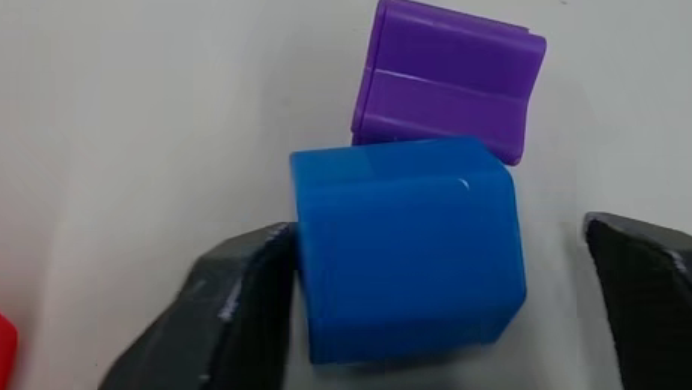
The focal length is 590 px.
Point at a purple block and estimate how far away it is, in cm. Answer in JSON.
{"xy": [447, 96], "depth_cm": 10.6}
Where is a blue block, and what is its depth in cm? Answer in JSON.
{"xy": [406, 245], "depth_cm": 8.3}
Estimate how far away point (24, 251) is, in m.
0.100
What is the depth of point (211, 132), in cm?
11.8
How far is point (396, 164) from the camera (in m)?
0.093
